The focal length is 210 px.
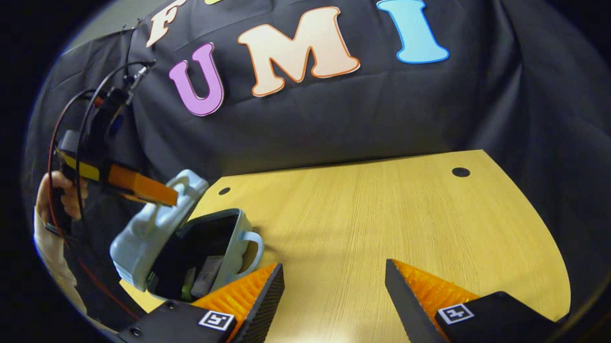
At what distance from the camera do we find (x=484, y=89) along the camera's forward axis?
443 mm

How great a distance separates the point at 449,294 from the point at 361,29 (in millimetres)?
715

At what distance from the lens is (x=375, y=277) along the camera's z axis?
0.307 m

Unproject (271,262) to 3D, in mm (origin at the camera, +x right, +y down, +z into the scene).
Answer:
(-78, 222, 407)

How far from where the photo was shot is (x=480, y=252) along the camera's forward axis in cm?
24.9

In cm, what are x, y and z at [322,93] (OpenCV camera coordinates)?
(5.0, -28.1, 61.7)

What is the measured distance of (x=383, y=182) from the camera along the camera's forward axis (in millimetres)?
558

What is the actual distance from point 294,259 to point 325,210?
0.175 m

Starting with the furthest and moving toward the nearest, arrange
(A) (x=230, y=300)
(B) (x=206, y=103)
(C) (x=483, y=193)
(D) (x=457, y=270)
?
1. (B) (x=206, y=103)
2. (C) (x=483, y=193)
3. (D) (x=457, y=270)
4. (A) (x=230, y=300)

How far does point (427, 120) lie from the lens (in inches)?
22.31

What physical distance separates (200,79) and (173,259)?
2.289 feet

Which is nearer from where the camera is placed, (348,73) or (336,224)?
(336,224)

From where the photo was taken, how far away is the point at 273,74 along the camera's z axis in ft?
2.023

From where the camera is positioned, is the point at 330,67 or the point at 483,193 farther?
the point at 330,67

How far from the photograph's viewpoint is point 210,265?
42.4cm

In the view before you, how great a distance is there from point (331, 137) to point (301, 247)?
42.2cm

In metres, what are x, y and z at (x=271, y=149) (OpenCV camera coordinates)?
(-0.130, -0.095, 0.771)

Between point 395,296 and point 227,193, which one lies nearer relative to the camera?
point 395,296

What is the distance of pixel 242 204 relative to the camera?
66.6cm

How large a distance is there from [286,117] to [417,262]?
61.5 centimetres

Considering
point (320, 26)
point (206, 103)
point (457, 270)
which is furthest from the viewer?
point (206, 103)

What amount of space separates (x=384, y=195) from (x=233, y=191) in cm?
55.5

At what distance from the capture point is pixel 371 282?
11.80 inches
